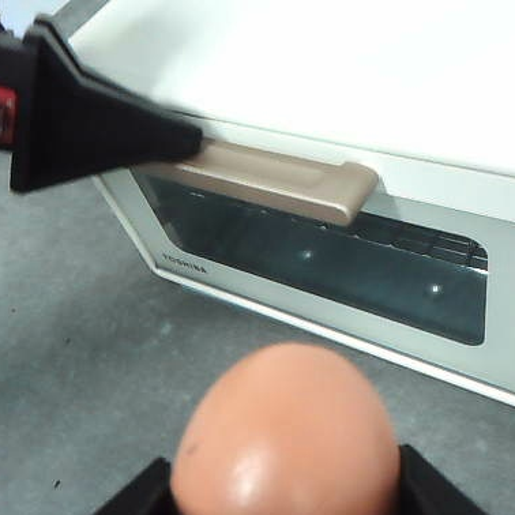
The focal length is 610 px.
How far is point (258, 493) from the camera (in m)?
0.094
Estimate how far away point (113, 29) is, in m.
0.347
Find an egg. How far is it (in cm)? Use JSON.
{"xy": [286, 466], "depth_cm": 9.5}
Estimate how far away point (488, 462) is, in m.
0.363
